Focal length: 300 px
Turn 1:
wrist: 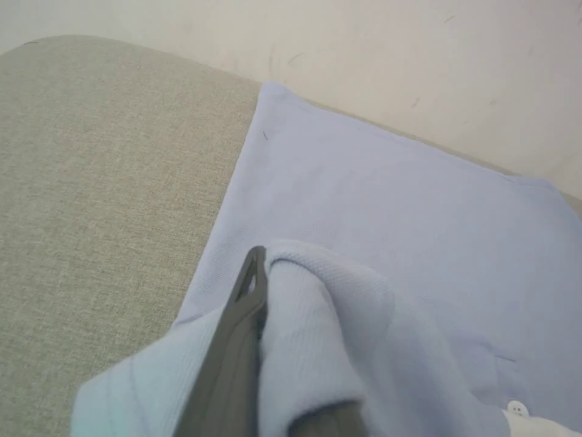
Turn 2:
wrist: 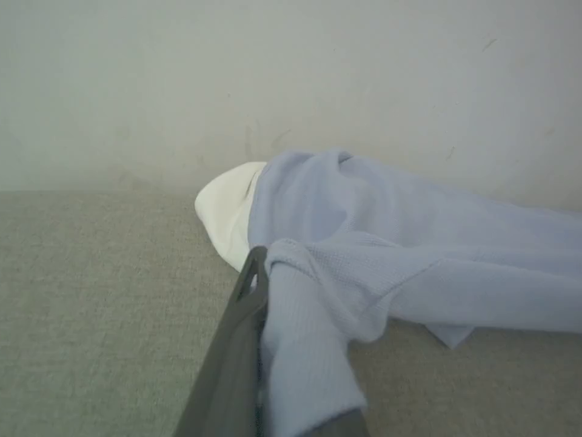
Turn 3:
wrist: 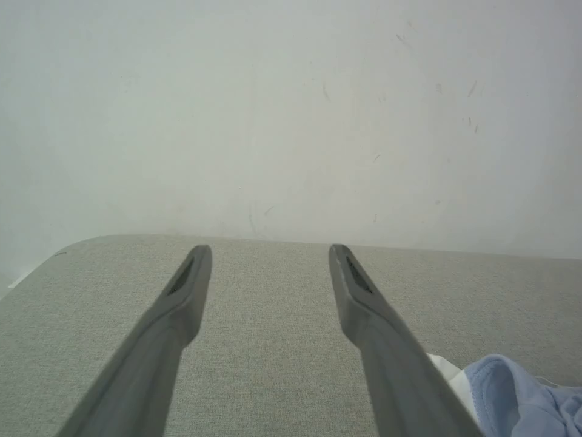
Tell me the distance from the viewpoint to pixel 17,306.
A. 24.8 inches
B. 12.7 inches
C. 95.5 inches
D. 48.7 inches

B. 12.7 inches

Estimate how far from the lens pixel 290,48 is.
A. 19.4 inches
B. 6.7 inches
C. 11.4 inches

A. 19.4 inches

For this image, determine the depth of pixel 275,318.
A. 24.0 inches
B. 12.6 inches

B. 12.6 inches

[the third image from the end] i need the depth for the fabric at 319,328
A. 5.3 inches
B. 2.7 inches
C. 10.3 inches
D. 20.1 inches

B. 2.7 inches

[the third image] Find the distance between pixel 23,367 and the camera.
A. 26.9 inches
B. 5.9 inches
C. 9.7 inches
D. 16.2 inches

C. 9.7 inches

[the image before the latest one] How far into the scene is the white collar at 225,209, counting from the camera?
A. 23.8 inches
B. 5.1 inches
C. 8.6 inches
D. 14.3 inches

C. 8.6 inches

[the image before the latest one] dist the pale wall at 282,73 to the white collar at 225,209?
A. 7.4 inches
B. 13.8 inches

A. 7.4 inches

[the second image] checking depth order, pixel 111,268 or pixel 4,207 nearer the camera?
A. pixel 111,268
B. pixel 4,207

A. pixel 111,268

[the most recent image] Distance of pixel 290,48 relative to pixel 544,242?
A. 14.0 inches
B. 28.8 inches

B. 28.8 inches

